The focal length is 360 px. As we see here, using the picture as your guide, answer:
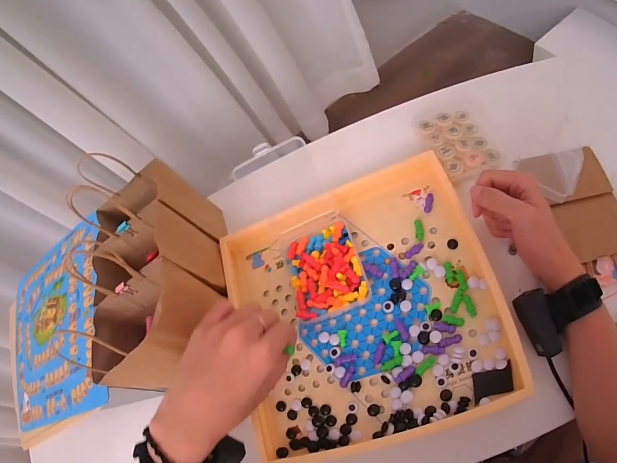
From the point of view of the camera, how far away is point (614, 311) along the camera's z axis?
0.914ft

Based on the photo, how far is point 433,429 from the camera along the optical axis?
293 millimetres

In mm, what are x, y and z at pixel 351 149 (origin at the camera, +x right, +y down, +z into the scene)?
(60, -118, 497)

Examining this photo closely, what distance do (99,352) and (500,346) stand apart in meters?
0.435

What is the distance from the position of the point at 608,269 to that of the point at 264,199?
470 mm

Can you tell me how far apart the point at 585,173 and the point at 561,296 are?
192 millimetres

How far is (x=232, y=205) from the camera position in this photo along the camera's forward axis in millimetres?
536

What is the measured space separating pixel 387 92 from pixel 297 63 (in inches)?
22.37

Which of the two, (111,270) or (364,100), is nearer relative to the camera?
(111,270)

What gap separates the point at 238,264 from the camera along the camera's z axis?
0.481 meters

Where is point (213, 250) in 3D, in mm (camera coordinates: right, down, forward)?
(-122, 23, 449)

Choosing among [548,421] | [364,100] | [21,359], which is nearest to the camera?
[548,421]

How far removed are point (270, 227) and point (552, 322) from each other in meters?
0.357

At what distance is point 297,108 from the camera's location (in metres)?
1.009

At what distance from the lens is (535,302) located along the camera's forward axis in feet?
0.967

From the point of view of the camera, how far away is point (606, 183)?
1.118ft

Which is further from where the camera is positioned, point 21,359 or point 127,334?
point 21,359

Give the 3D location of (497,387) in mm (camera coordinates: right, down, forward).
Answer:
(258, 201, 399)

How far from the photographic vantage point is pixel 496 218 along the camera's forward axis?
0.341 m

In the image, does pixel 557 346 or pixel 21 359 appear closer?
pixel 557 346

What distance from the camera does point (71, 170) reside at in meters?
0.678

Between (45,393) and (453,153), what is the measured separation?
2.137 feet

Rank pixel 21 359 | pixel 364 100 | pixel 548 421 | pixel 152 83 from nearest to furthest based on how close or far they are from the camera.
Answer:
pixel 548 421 → pixel 21 359 → pixel 152 83 → pixel 364 100
